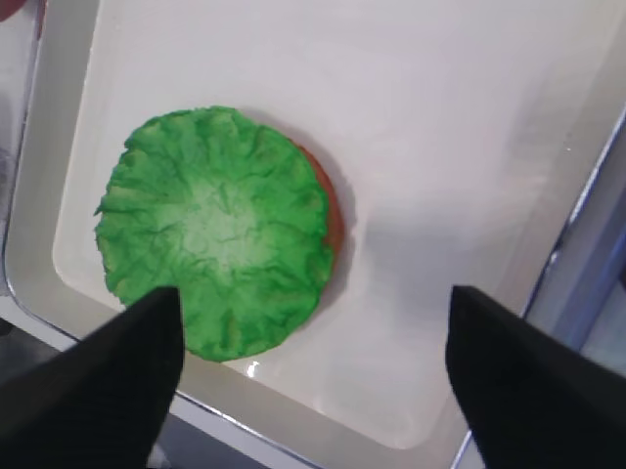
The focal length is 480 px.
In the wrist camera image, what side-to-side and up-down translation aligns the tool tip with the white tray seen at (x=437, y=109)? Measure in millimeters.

53 millimetres right and 37 millimetres up

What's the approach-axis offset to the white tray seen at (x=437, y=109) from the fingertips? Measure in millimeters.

101 millimetres

